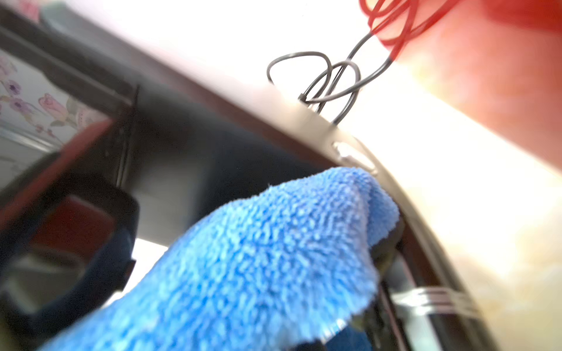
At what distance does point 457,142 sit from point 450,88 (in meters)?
0.039

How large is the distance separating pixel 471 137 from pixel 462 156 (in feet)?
0.036

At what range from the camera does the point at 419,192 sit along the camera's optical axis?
0.120 m

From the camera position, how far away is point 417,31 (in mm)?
172

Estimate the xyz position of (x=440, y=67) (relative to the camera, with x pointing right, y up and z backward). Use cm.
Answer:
(12.0, 6.8, -14.1)

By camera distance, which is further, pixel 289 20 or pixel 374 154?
pixel 289 20

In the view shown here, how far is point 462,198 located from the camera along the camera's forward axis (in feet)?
0.332

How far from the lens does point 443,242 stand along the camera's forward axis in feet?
0.331

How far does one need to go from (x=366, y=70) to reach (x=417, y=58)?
60 millimetres

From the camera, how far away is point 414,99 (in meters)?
0.149

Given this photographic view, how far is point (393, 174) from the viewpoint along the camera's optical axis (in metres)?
0.140

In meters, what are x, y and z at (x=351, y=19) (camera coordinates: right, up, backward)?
(0.119, 0.213, -0.302)

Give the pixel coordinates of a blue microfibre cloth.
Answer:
[258, 258]

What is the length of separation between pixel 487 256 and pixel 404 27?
0.639ft

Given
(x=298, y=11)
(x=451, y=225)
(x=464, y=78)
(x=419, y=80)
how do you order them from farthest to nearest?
1. (x=298, y=11)
2. (x=419, y=80)
3. (x=464, y=78)
4. (x=451, y=225)

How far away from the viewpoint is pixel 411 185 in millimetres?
127

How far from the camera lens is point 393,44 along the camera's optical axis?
0.631ft

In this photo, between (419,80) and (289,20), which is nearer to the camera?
(419,80)
